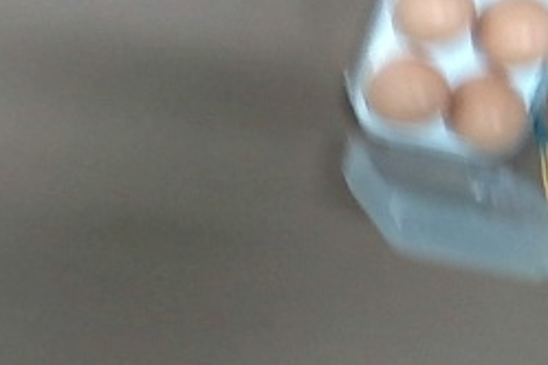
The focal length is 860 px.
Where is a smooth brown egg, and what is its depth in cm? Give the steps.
Pixel: (487, 117)
Endpoints: (453, 95), (524, 130)
Size in pixels = sqrt((524 - 453)^2 + (130 - 95)^2) = 79 px
True size: about 4.2 cm
Depth = focal length * true size / size in pixels = 860 * 4.2 / 79 = 45.7 cm
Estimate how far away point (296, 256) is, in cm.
53.5
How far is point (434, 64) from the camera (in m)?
0.459
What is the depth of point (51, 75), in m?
0.488
